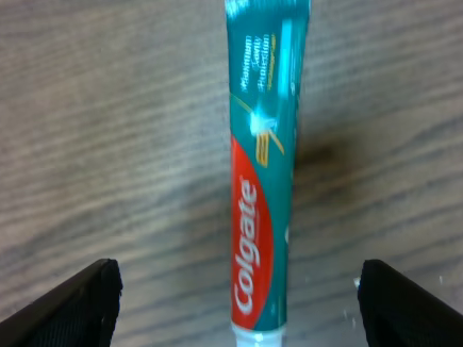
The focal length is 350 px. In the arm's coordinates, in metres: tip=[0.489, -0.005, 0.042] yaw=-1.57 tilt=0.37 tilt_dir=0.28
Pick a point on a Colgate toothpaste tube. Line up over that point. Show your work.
Colgate toothpaste tube: at (266, 15)
Going straight down, the gripper lands at: (243, 244)
Offset right in the picture ≈ 0.007 m
Offset up in the picture ≈ 0.085 m
Picture right, in the arm's axes = (cos(yaw), sin(yaw)) = (cos(-1.57), sin(-1.57)) = (0.001, -1.000)
Picture up, in the arm's axes = (-sin(yaw), cos(yaw)) = (1.000, 0.001)
Move = offset right * picture right + offset up * picture up = 0.007 * (0.001, -1.000) + 0.085 * (1.000, 0.001) = (0.085, -0.007) m
Goal = tip + move = (0.489, -0.005) + (0.085, -0.007) = (0.574, -0.012) m
Length of the move = sqrt(0.085^2 + (-0.007)^2) = 0.085 m
Lined up already (within 0.02 m)? 0.085 >= 0.02, so no
